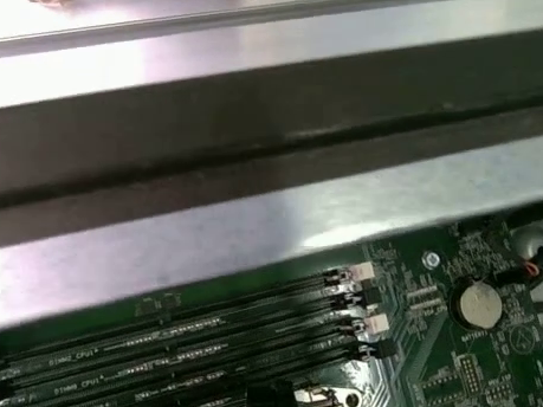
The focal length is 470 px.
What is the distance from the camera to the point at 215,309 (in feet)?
0.60

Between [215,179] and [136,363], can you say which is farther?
[136,363]

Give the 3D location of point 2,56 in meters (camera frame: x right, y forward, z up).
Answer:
(-0.123, 0.209, 0.067)

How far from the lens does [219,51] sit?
0.761ft

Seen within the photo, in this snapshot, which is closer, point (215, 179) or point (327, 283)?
point (215, 179)

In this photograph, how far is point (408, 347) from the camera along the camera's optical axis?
7.84 inches

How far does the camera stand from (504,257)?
0.22 meters

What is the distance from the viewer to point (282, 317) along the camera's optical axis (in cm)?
18.8

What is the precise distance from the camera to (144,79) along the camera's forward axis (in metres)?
0.22

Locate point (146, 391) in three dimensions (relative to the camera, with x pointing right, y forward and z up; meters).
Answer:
(-0.047, 0.171, -0.071)

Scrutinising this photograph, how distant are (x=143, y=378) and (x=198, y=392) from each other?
0.070 ft

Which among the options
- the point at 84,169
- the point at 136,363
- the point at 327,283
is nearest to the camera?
the point at 84,169

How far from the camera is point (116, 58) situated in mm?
220

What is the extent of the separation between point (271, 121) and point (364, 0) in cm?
24.1

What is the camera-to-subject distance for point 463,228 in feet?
0.71

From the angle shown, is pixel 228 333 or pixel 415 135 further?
pixel 228 333

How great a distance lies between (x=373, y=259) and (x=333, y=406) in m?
0.06

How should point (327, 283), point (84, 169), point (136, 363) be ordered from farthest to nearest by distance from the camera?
point (327, 283)
point (136, 363)
point (84, 169)

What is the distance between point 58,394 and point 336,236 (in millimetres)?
161

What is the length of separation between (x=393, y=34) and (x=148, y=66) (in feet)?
0.42

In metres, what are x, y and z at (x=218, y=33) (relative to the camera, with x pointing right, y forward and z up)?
(-0.027, 0.235, 0.084)

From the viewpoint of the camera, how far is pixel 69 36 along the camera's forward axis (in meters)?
0.22

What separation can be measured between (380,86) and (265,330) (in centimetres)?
15.2
